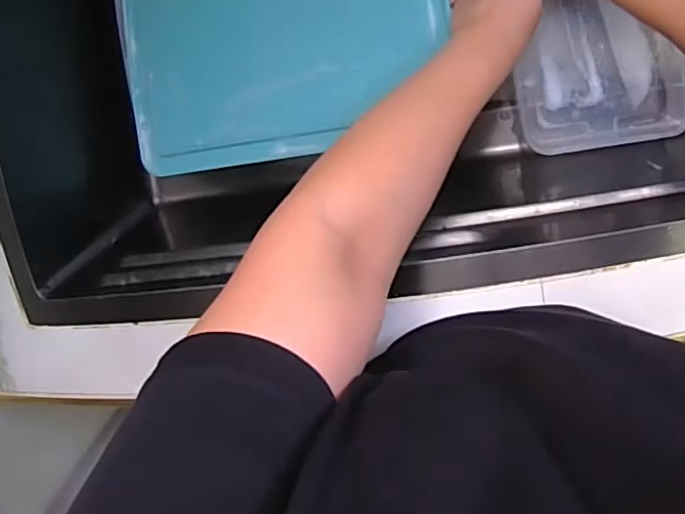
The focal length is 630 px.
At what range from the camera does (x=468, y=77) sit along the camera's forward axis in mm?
374

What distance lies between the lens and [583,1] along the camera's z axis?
486 millimetres

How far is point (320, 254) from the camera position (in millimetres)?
280

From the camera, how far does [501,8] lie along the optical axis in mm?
419

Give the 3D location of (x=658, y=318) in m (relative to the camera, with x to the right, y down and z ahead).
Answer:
(0.199, 0.045, 0.366)

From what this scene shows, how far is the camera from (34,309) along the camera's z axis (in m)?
0.460

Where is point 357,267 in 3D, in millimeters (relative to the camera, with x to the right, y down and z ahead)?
(7, 5, 295)

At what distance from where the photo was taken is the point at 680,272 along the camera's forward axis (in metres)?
0.357

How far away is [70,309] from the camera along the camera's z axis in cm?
44.9

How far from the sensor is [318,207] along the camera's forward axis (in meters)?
0.295

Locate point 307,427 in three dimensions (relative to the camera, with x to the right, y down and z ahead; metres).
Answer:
(-0.015, 0.062, 0.225)

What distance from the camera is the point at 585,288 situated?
1.213 ft
